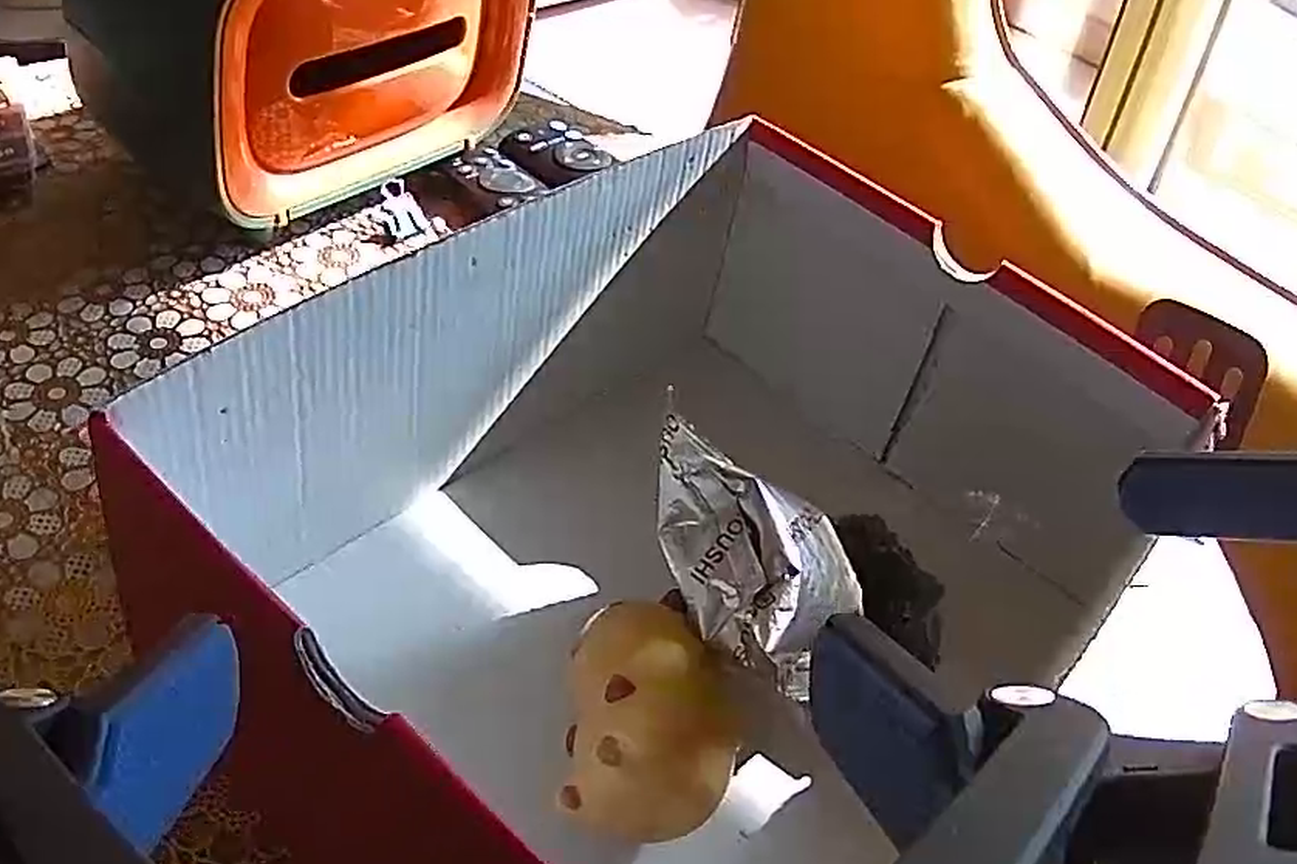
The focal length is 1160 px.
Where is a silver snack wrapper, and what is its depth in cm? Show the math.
Location: (757, 565)
Opposite edges: (688, 612), (782, 490)
Apparent size = √((782 − 688)² + (612 − 490)²) = 154 px
Actual size ≈ 4.6 cm
Distance from the camera = focal length × actual size / apparent size = 1160 × 4.6 / 154 = 34.6 cm
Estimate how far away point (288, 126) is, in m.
0.485
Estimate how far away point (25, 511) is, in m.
0.387
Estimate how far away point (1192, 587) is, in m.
0.425
